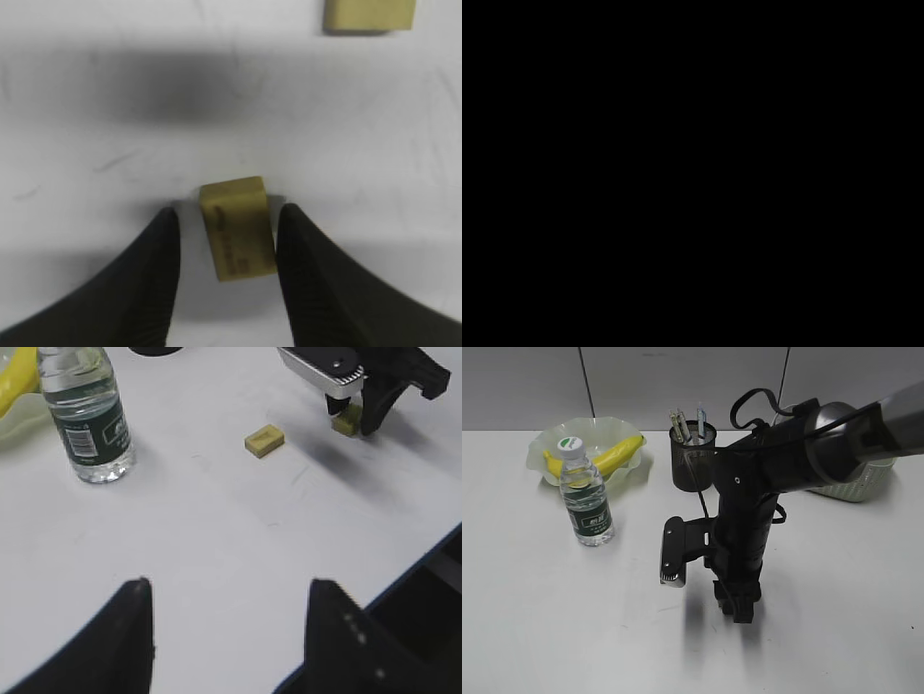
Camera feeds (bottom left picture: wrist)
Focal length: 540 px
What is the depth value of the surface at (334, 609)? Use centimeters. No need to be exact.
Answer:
10 centimeters
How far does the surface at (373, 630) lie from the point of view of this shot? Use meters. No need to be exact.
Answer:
0.10 meters
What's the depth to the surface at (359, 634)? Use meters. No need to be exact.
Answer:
0.09 meters
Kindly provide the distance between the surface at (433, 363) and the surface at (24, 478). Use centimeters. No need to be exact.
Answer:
36 centimeters
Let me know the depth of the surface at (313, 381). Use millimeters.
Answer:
382 millimeters
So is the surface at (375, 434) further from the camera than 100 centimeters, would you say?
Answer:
nope
